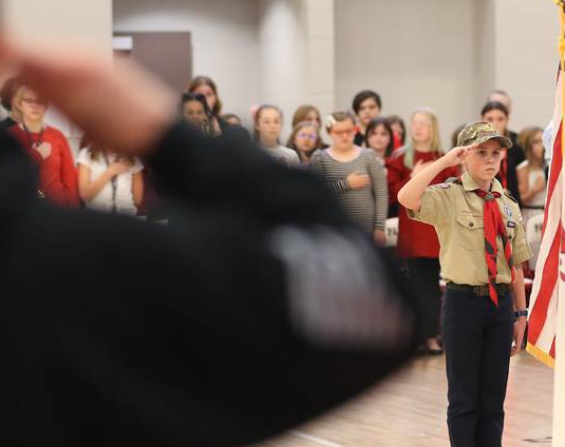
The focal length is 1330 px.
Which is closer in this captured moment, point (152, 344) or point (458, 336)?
point (152, 344)

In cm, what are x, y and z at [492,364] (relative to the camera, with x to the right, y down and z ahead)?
(87, 58, 553)

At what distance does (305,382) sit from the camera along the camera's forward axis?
1.14m

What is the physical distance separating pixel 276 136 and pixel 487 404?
405cm

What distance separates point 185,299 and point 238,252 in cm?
6

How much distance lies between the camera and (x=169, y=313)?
1.10m

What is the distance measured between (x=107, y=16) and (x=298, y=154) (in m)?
3.38

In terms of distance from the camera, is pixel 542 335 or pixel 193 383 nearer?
pixel 193 383

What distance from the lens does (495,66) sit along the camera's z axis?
12.6m

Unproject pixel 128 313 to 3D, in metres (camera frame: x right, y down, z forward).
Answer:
(-0.13, 0.07, 1.09)

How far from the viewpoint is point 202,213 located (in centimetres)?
116

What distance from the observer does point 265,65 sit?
510 inches

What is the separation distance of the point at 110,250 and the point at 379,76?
11.9 m

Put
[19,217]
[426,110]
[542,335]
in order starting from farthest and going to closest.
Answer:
[426,110] → [542,335] → [19,217]

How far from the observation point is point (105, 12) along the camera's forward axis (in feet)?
38.6

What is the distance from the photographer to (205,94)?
8.96m

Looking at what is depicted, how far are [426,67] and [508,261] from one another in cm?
770

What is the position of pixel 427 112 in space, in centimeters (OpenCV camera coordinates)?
(105, -81, 966)

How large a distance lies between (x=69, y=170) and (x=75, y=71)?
19.3ft

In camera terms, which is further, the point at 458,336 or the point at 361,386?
the point at 458,336

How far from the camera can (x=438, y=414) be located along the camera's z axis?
743cm

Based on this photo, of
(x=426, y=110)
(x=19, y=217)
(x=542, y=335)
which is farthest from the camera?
(x=426, y=110)

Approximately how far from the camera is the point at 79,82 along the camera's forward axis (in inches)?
45.6
